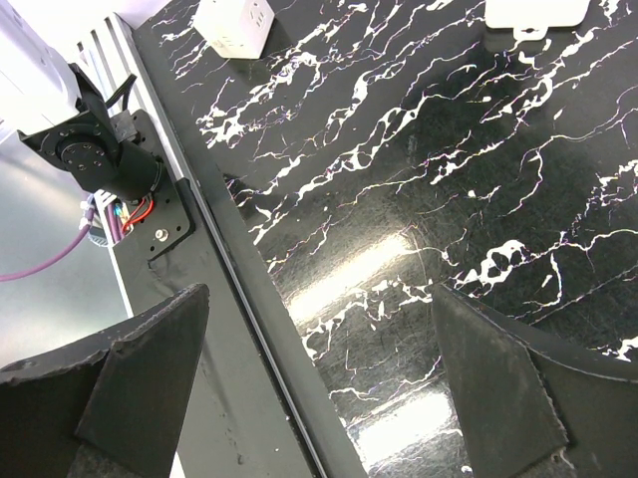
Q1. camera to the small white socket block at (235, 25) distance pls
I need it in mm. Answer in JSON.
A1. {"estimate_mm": 409}

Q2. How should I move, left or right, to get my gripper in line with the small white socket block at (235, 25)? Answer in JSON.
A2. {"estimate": "left"}

